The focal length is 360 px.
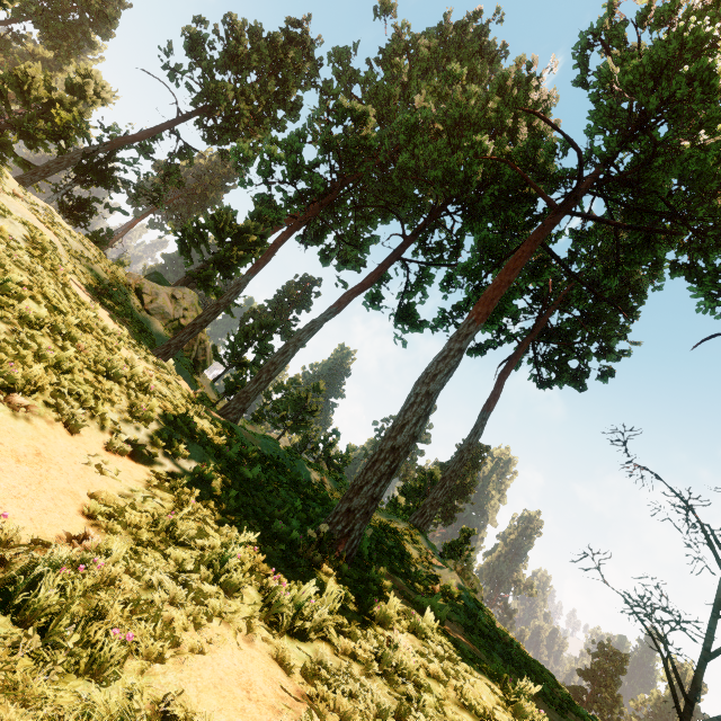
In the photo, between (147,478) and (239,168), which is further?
(239,168)

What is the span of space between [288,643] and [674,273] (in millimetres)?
17507

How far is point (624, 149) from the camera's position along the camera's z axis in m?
15.0

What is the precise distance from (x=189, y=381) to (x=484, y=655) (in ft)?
60.4

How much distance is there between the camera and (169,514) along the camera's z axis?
5172mm

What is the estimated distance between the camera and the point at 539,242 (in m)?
13.1

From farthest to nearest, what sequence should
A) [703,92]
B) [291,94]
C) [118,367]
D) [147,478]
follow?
[291,94] → [703,92] → [118,367] → [147,478]

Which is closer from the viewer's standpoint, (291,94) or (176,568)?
(176,568)

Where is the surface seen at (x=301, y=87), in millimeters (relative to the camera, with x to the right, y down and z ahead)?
(-5624, -25979, 34281)

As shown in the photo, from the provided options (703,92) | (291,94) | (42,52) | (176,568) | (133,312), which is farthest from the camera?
(42,52)

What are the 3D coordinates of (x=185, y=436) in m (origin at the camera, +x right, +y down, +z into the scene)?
(-4.43, 1.92, 9.11)

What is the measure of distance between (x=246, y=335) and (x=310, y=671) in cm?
3043

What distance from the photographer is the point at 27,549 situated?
335 cm

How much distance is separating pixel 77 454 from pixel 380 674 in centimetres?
557

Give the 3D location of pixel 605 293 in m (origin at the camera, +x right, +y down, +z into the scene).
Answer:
(16.33, -4.47, 24.03)

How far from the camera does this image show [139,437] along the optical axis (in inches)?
311

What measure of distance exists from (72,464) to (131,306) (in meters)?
17.2

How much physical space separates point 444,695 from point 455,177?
59.3 feet

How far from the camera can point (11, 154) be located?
97.8 ft

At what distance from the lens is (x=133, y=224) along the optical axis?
5831cm

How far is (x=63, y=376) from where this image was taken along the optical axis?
22.0 feet

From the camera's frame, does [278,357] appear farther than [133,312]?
No

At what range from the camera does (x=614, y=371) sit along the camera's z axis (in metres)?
22.5
